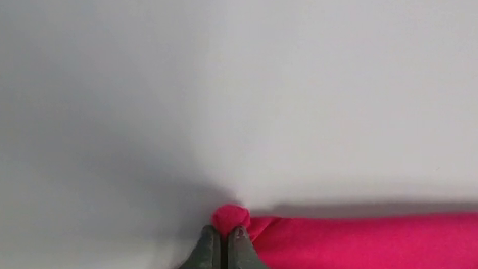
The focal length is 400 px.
- jaw tips to the cloth at column 390, row 257 forward along the gripper's axis: 0.7 cm.
- the cloth at column 390, row 257 left/right of gripper: Right.
